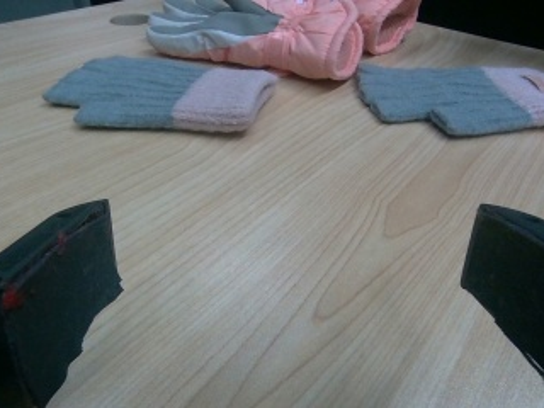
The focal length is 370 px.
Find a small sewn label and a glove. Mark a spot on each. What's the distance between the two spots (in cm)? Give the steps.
Small sewn label: pixel (541, 84), depth ~ 27.7 cm
Glove: pixel (131, 92), depth ~ 26.1 cm
Offset across the image ~ 30.5 cm
Depth offset = 27.7 - 26.1 = 1.6 cm
Distance = sqrt(offset across the image**2 + depth offset**2) = sqrt(30.5**2 + 1.6**2) = 30.5 cm
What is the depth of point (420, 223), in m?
0.183
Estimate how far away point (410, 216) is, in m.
0.186
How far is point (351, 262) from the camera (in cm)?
16.3
